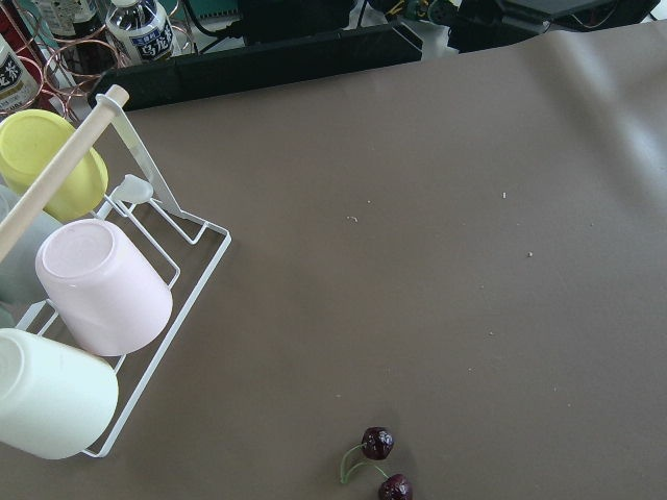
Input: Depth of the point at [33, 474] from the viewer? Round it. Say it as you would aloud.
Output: sixteen inches
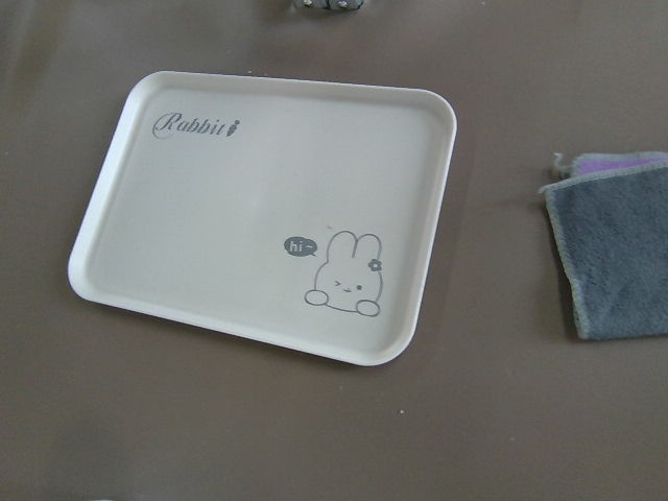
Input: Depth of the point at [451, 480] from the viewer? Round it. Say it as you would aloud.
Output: thirteen inches
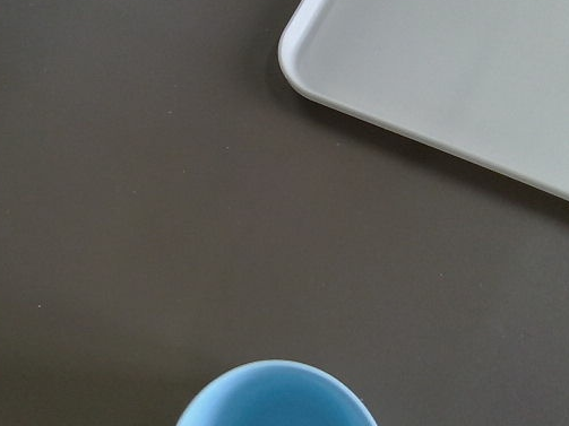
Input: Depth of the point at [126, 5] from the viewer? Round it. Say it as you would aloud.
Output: fourteen inches
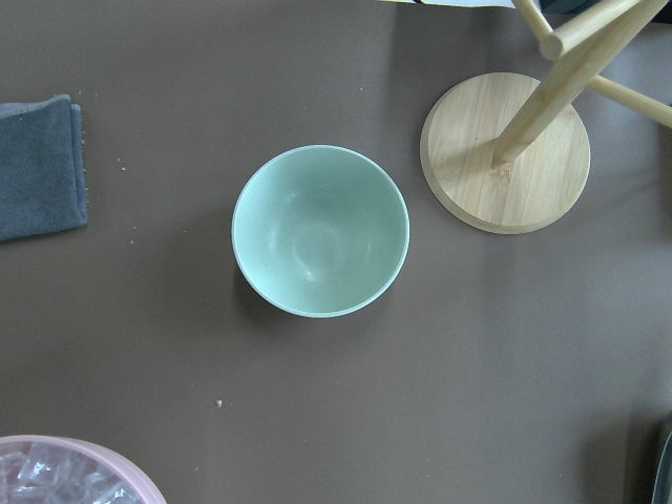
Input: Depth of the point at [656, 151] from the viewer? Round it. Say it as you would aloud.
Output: seventeen inches
